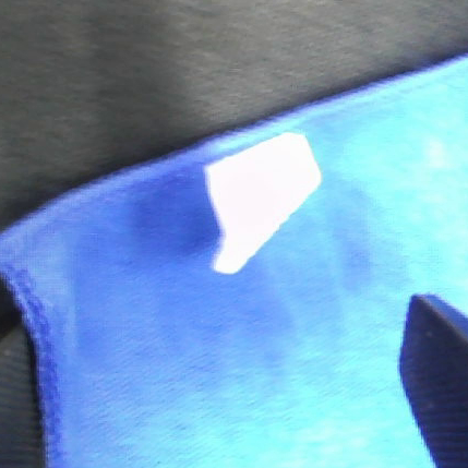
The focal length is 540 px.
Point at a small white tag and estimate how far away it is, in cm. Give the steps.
Pixel: (260, 200)
Endpoints: (217, 220), (321, 177)
Size in pixels = sqrt((321 - 217)^2 + (220 - 177)^2) = 113 px
True size ≈ 3.0 cm
Depth = focal length * true size / size in pixels = 540 * 3.0 / 113 = 14.3 cm
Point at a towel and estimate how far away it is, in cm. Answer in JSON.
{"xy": [434, 172], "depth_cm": 15.1}
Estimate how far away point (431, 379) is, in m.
0.107
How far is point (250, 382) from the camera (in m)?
0.137
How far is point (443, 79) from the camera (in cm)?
15.1
